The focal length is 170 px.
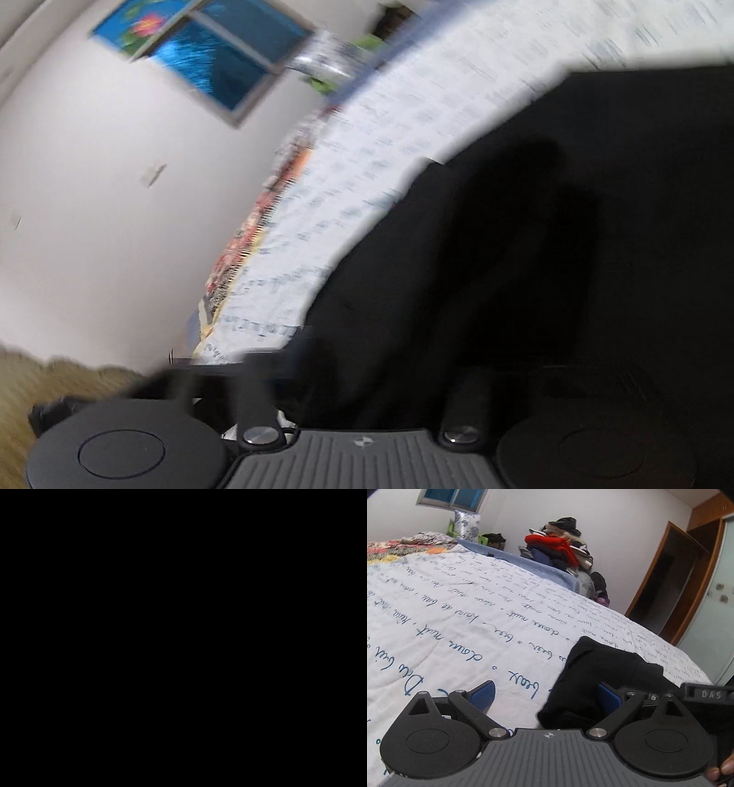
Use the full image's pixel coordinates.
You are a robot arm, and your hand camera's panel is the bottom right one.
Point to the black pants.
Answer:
(598, 672)

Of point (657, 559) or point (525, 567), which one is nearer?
point (525, 567)

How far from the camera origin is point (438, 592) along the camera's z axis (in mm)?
263

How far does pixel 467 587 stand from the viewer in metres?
0.324

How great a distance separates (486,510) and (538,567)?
2117 mm

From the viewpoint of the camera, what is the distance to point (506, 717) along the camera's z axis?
0.453 feet

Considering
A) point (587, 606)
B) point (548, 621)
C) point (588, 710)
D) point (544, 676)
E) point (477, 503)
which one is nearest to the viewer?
point (588, 710)

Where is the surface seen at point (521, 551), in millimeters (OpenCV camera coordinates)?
(-337, -1086, 1813)

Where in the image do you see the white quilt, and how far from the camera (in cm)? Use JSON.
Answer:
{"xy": [458, 631], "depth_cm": 20.5}

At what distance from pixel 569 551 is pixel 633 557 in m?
1.065

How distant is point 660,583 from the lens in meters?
2.824

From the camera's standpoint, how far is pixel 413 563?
0.345 meters

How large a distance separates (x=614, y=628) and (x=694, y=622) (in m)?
1.375

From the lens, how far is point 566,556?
1829 millimetres

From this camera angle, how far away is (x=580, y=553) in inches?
76.20

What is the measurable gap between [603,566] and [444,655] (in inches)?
102.00

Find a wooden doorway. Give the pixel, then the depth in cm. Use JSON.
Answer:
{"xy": [663, 585], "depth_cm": 285.6}

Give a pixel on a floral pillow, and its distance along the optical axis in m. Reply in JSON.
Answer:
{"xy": [467, 523], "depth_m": 1.683}

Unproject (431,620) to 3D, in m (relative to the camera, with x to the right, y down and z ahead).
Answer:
(-0.165, -0.033, 0.198)

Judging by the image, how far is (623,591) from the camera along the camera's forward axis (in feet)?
7.751

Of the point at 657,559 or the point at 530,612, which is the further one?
the point at 657,559
